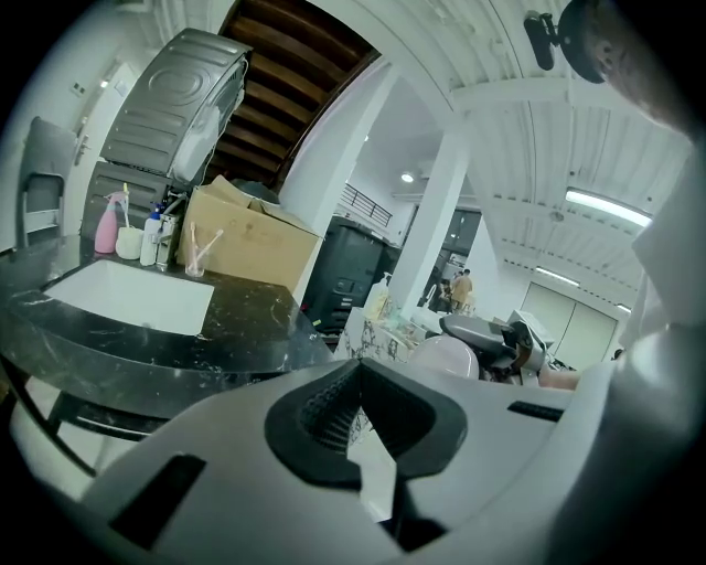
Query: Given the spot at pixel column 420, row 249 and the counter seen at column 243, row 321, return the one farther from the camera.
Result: the spot at pixel column 420, row 249
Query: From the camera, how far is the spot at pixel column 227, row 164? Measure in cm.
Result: ~161.9 centimetres
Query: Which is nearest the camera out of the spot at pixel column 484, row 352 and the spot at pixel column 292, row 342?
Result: the spot at pixel column 484, row 352
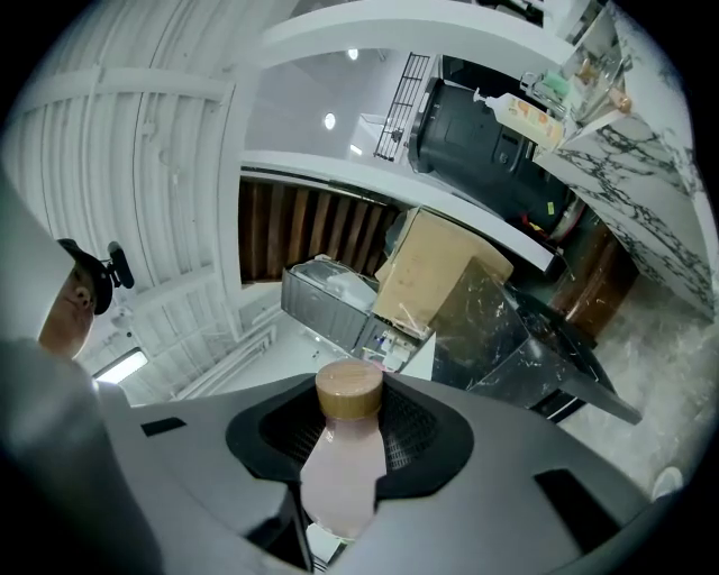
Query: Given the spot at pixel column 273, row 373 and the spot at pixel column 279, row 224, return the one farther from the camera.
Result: the spot at pixel column 273, row 373
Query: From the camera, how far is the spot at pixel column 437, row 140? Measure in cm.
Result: ~68.2 centimetres
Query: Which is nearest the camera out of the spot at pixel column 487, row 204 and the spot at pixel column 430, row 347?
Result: the spot at pixel column 430, row 347
